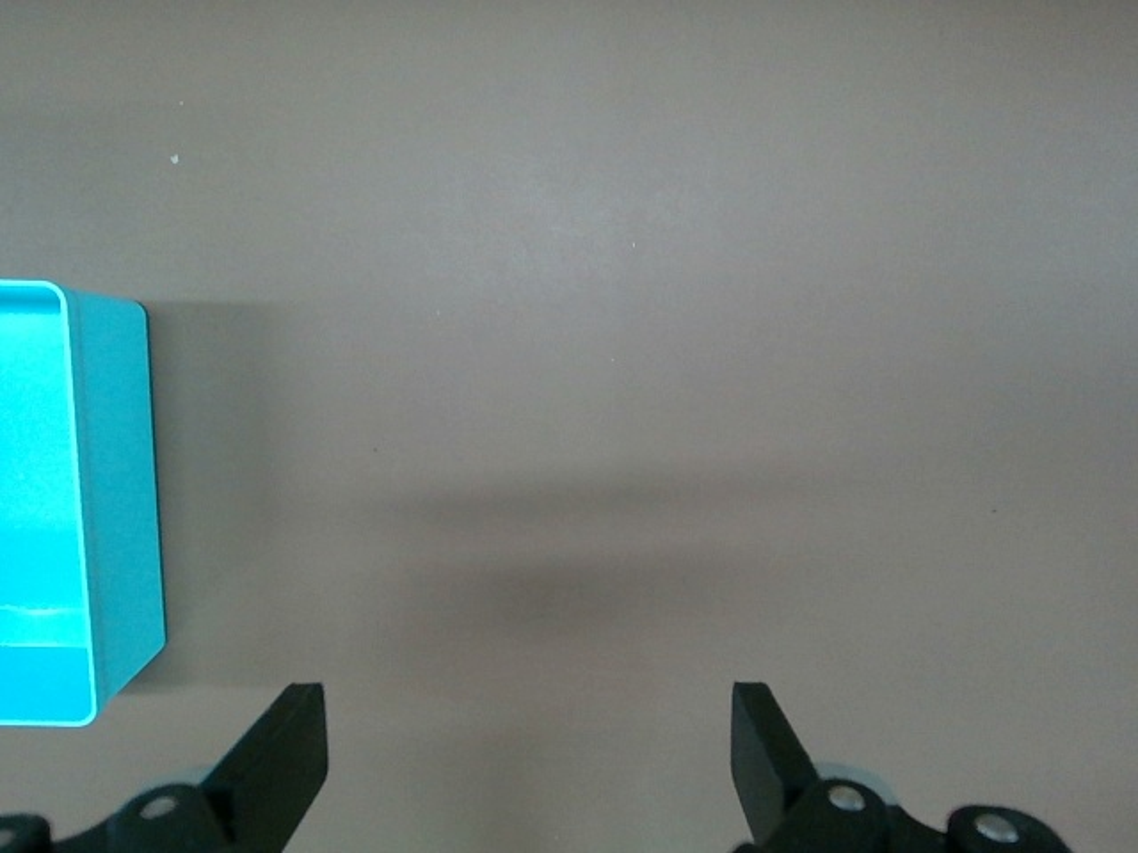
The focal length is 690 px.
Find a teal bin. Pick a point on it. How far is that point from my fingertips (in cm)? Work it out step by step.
Where the fingertips would meet: pixel (531, 694), depth ≈ 16.4 cm
Teal bin: pixel (48, 493), depth ≈ 58.2 cm
Ahead = object depth - fingertip depth = 58.2 - 16.4 = 41.8 cm
Right of the fingertips ≈ -43.7 cm
Down from the fingertips ≈ -1.2 cm
Total distance = √(ahead² + right² + down²) = √(41.8² + (-43.7)² + (-1.2)²) = 60.5 cm
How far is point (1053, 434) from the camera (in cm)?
56.9
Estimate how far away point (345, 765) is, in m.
0.618
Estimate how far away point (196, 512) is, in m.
0.584
